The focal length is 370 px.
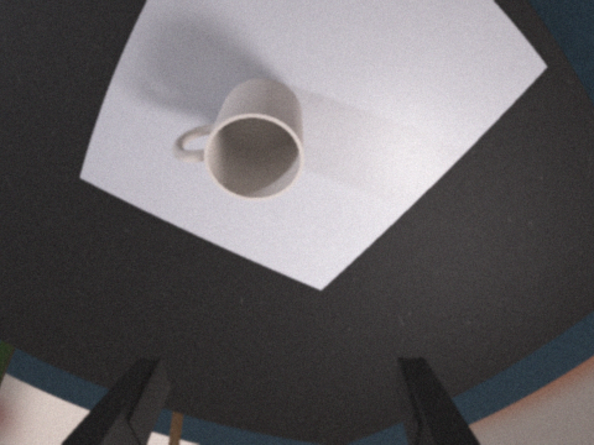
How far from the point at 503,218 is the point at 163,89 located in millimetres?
424

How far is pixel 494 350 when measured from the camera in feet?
2.15

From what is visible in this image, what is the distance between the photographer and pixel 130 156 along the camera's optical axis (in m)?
0.36

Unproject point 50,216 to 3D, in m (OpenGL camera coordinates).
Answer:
(-0.329, 0.007, -0.411)

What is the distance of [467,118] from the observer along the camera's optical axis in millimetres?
333

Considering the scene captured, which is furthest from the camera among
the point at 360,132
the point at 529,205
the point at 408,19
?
the point at 529,205

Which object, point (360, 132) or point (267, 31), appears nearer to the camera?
point (267, 31)

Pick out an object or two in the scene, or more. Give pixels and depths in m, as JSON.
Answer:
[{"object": "mug", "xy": [251, 142], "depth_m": 0.349}]

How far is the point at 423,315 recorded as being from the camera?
55.2 centimetres

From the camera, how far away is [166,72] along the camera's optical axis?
30.3 centimetres

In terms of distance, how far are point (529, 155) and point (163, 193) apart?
421mm

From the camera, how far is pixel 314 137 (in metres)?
0.35

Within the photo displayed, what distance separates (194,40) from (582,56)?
5.242ft

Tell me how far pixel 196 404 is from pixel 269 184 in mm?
706

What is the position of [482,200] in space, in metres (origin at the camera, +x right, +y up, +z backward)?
(0.224, 0.026, -0.404)

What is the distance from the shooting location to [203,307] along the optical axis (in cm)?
52.6

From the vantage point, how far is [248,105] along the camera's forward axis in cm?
25.9

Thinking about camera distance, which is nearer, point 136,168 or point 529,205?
point 136,168
